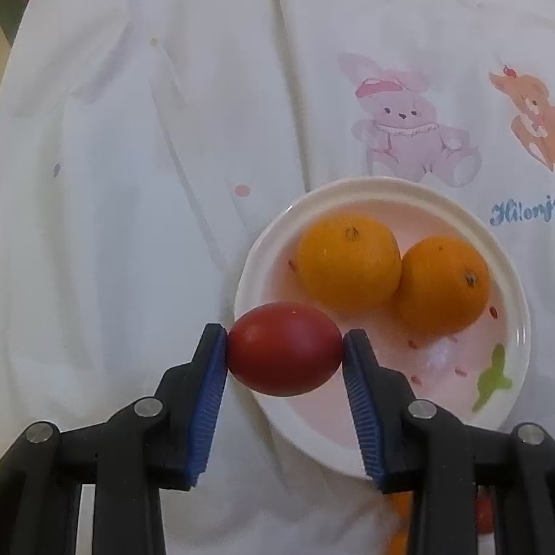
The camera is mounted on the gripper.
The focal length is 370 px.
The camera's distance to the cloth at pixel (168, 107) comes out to 28 centimetres.
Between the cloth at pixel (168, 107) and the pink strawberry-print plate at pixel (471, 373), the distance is 31 centimetres.
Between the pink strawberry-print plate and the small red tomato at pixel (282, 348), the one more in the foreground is the small red tomato.
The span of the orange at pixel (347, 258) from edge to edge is 6 centimetres.
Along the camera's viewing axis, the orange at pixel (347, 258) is 20 centimetres out.
